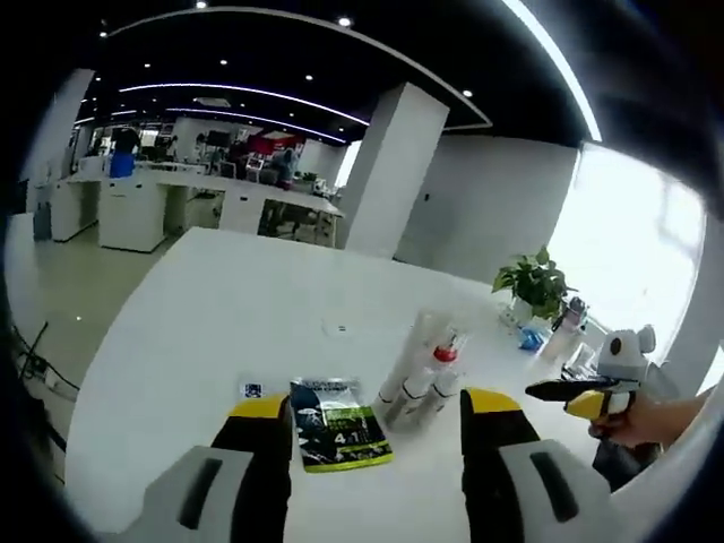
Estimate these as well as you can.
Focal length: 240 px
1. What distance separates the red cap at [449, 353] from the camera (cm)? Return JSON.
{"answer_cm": 30.8}
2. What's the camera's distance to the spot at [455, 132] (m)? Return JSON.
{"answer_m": 3.027}
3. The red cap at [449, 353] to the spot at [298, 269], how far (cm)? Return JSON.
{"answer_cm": 54.4}
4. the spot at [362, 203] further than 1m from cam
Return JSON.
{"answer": true}
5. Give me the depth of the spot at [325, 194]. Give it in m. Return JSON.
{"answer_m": 4.524}
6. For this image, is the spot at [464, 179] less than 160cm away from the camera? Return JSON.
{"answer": false}
